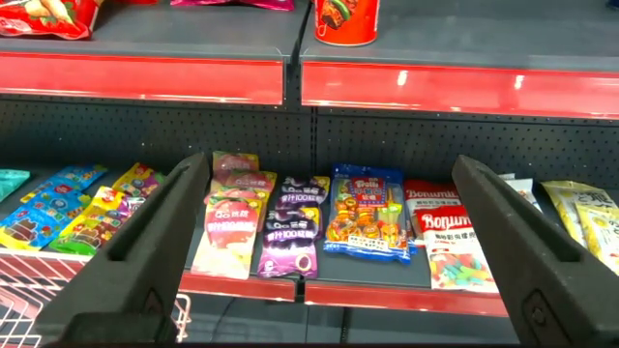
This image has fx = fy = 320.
<question>How far does the surface at (x=457, y=250) lie from the point of view of this shot? Use a full sentence.</question>
<answer>The depth at the surface at (x=457, y=250) is 58.3 cm.</answer>
<question>Give me the range from the camera to the surface at (x=21, y=146). Use a full sentence.</question>
<answer>The camera is separated from the surface at (x=21, y=146) by 78.2 cm.</answer>
<question>Let me know whether the surface at (x=234, y=160) is farther from the camera than 140 cm.</question>
<answer>no</answer>
<question>Estimate, in the real 3D scene, the distance from the surface at (x=491, y=253) to the surface at (x=36, y=202). Use a full sentence.</question>
<answer>The distance of the surface at (x=491, y=253) from the surface at (x=36, y=202) is about 89.7 cm.</answer>
<question>What's the distance from my viewpoint to the surface at (x=285, y=54)? Use a full sentence.</question>
<answer>From the look of it, the surface at (x=285, y=54) is 28.6 cm from the camera.</answer>
<question>The surface at (x=491, y=253) or the surface at (x=36, y=202): which one is farther away from the camera? Use a full sentence.</question>
<answer>Of the surface at (x=491, y=253) and the surface at (x=36, y=202), the one with the larger depth is the surface at (x=36, y=202).</answer>
<question>Tell me the distance between the camera and the surface at (x=164, y=271). Use a full sentence.</question>
<answer>The surface at (x=164, y=271) appears at a camera distance of 8.5 cm.</answer>
<question>Could you tell me how far apart the surface at (x=285, y=54) and the surface at (x=21, y=146) really are? Use a full sentence.</question>
<answer>The direct distance between the surface at (x=285, y=54) and the surface at (x=21, y=146) works out to 87.0 cm.</answer>
